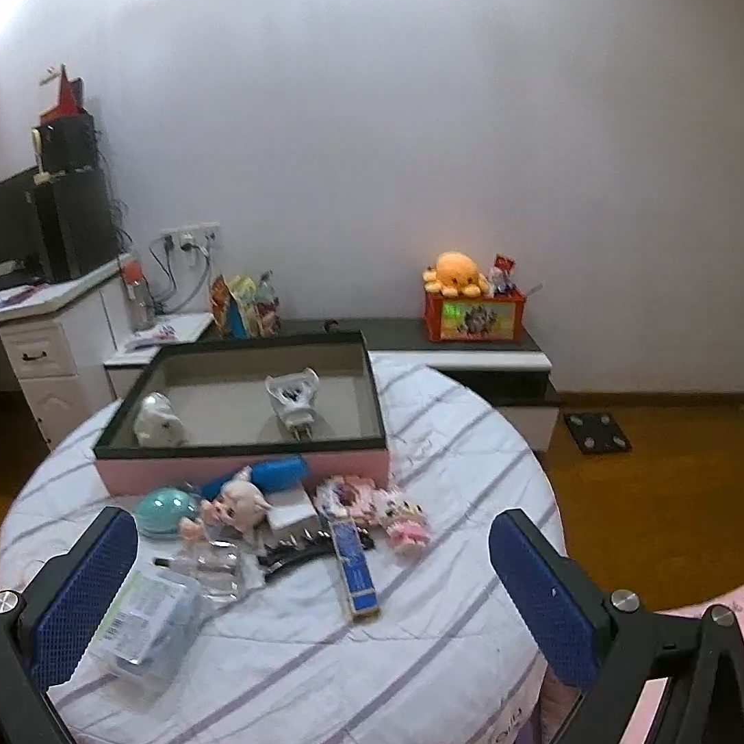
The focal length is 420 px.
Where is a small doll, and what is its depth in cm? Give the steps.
Location: (240, 506)
Opposite edges: (221, 489), (255, 529)
Size in pixels = sqrt((255 - 221)^2 + (529 - 489)^2) = 52 px
Real size: about 4.2 cm
Distance from the camera = focal length * real size / size in pixels = 420 * 4.2 / 52 = 33.9 cm
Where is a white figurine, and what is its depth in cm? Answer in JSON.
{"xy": [156, 426], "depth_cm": 42.3}
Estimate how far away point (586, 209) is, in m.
1.198
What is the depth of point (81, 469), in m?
0.424
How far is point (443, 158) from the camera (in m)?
1.210
